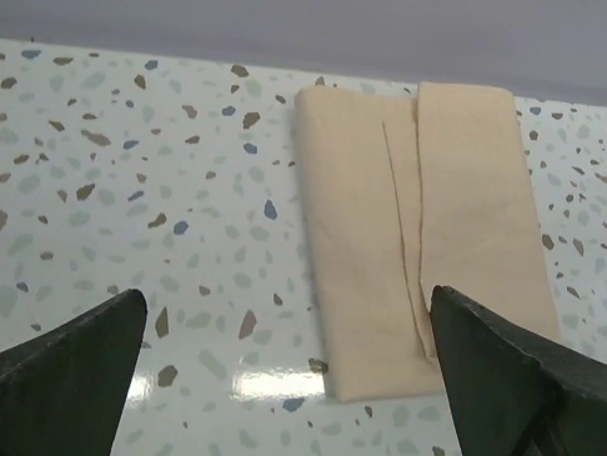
depth from camera for the point at (370, 45) -> 21.9 inches
Tell me the distance from the viewpoint to the point at (576, 178). -> 23.2 inches
Give the depth of the point at (206, 218) relative to the camera. -> 18.7 inches
Based on this photo, what's the distance between the point at (237, 135) and the point at (93, 445)? -> 17.0 inches
How far off is the point at (121, 406) from the point at (206, 218)? -> 13.8 inches
the camera and the point at (93, 445) less than 2 inches apart? Yes or no? -> no
Need to know the nearer one: the point at (237, 135) or the point at (121, 406). -> the point at (121, 406)
the depth at the point at (322, 427)? -> 16.6 inches
